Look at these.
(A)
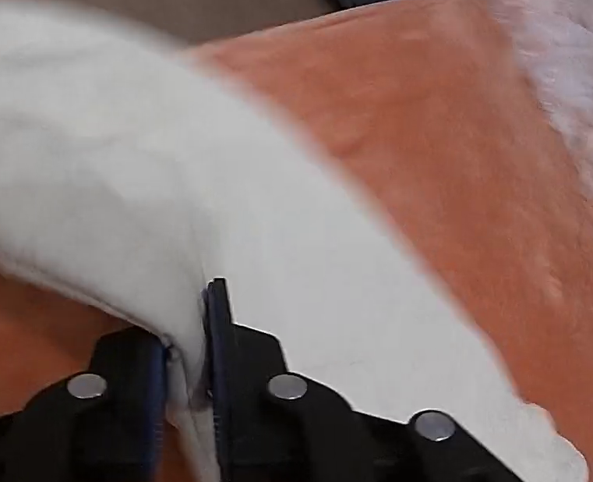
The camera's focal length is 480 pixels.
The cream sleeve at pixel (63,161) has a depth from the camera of twelve centimetres.
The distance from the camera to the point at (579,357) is fifty-three centimetres.
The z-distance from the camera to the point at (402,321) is twenty centimetres.
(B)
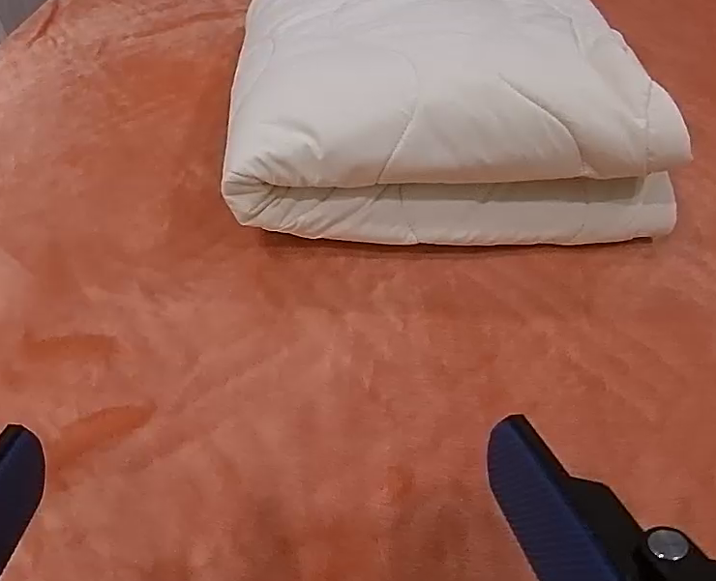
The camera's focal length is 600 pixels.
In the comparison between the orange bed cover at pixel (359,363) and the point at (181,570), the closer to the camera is the point at (181,570).
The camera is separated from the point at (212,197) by thirty-seven centimetres.
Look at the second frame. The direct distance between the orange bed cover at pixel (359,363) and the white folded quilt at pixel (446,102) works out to thirteen centimetres.
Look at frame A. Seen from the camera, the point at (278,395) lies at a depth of eight centimetres.
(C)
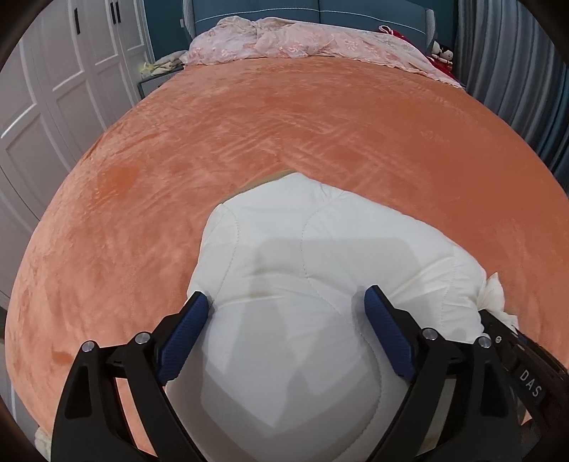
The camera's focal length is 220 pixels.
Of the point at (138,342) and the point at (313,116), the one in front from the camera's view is the point at (138,342).
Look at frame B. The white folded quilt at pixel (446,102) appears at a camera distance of twenty-eight centimetres.
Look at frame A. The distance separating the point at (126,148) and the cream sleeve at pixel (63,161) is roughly two centimetres.
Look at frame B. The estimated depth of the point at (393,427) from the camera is twenty-six centimetres.
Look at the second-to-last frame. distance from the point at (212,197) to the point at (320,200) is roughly ten centimetres
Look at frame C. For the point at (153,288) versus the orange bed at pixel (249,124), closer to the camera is the point at (153,288).
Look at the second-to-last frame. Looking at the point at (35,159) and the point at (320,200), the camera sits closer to the point at (320,200).
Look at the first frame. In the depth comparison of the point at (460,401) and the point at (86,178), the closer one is the point at (86,178).
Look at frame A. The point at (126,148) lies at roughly fourteen centimetres from the camera.
